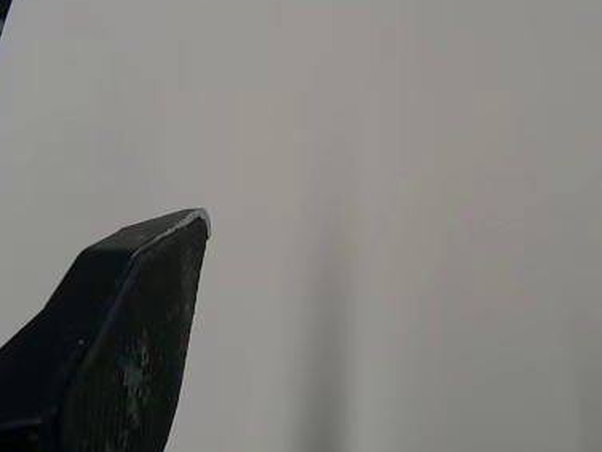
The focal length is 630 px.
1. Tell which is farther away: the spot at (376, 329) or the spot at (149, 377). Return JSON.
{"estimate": "spot at (376, 329)"}
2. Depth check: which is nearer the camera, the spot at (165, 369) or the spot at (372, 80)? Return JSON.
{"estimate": "spot at (165, 369)"}
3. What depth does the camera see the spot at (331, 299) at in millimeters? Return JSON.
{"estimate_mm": 210}
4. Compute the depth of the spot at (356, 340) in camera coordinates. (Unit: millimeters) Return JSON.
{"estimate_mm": 203}
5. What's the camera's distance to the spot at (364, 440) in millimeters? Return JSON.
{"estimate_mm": 190}
